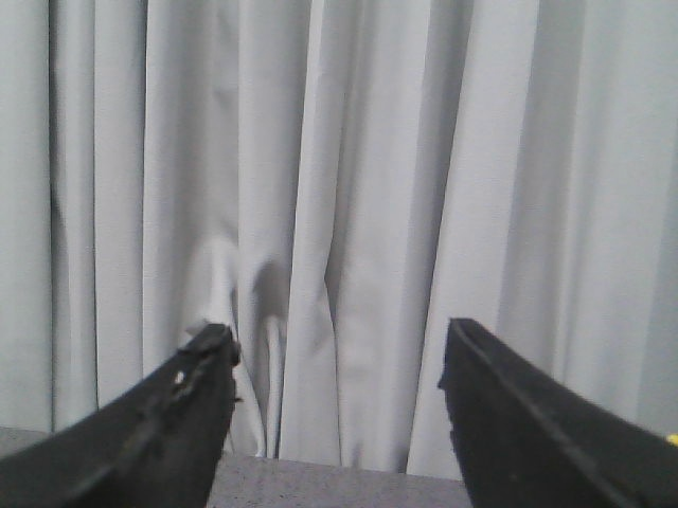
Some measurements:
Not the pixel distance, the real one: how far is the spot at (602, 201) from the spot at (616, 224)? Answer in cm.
3.1 cm.
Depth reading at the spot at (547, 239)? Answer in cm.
63.2 cm.
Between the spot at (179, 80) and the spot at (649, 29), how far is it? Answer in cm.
53.6 cm.
